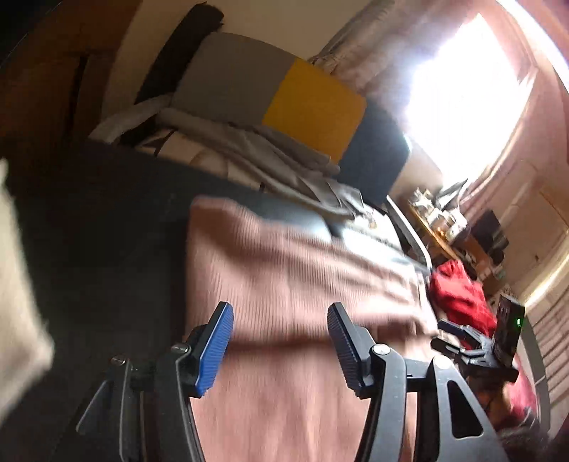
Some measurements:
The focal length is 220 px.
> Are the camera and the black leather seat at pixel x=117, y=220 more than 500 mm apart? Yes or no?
no
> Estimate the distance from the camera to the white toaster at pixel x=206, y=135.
I can't answer that: there isn't a white toaster in the photo.
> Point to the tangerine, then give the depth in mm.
I don't see a tangerine.
